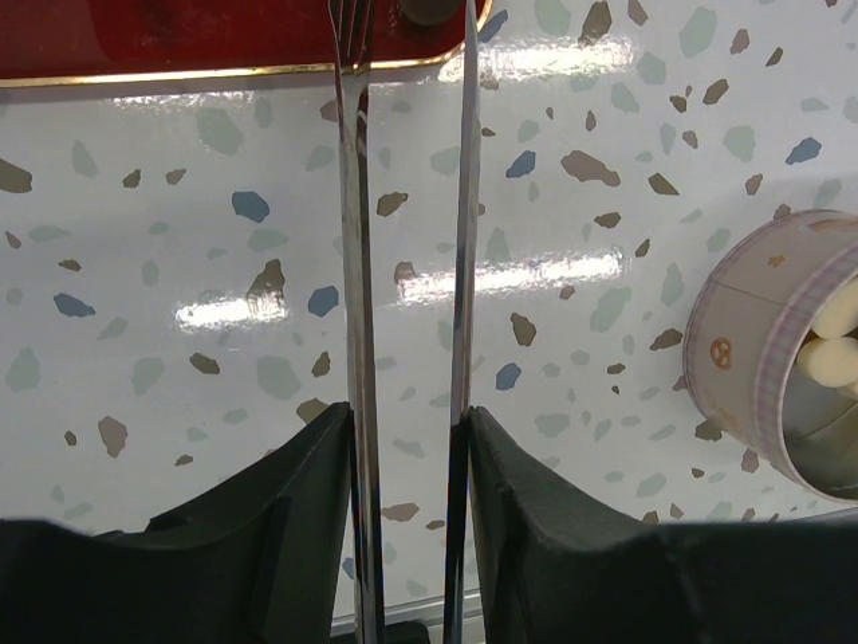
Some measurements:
**How far off is the red tray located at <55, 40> from the hand's fingertips?**
7 inches

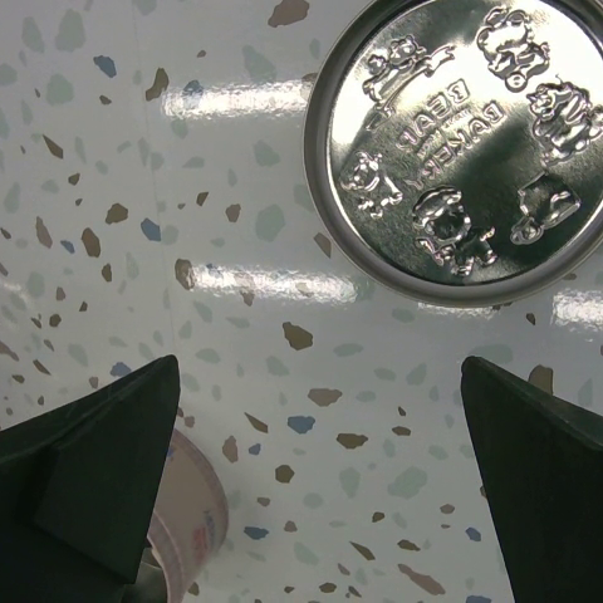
**How far off is the lid from the hand's fingertips?**
5 inches

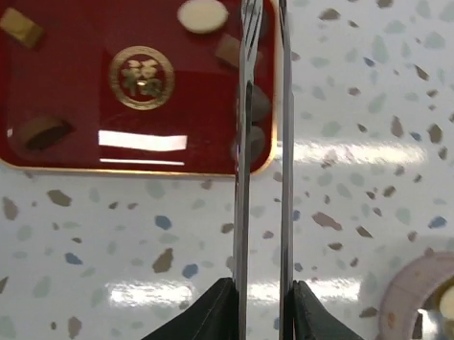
**How far off is the cream-white round chocolate located at <201, 15> from the hand's fingertips?**
11 inches

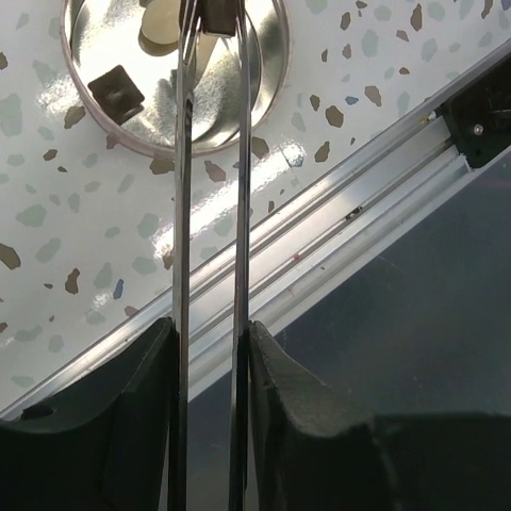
**How far off is the cream-white round chocolate located at <160, 16> from the hand's fingertips?**
9 inches

